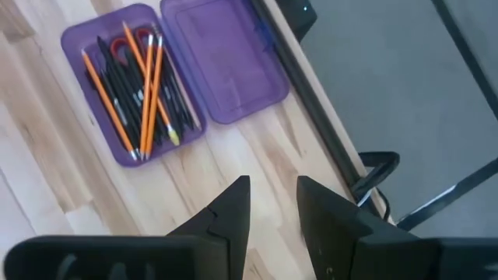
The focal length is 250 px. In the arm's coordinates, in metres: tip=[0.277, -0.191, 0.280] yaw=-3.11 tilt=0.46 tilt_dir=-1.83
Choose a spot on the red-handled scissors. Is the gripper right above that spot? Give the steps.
Red-handled scissors: pixel (124, 45)
Spot straight below the gripper: (232, 168)
Error right in the picture ≈ -0.166 m
Error up in the picture ≈ 0.188 m
Picture right, in the arm's axes = (cos(yaw), sin(yaw)) = (cos(-3.11), sin(-3.11)) = (-1.000, -0.032)
Picture up, in the arm's axes = (-sin(yaw), cos(yaw)) = (0.032, -1.000)
Move = error right · picture right + error up · picture up = -0.166 · (-1.000, -0.032) + 0.188 · (0.032, -1.000) = (0.172, -0.183) m
New position = tip + move = (0.277, -0.191) + (0.172, -0.183) = (0.449, -0.374) m
Distance to move = √(0.172² + (-0.183)²) = 0.251 m
Lined up (within 0.02 m)? 0.251 ≥ 0.02, so no
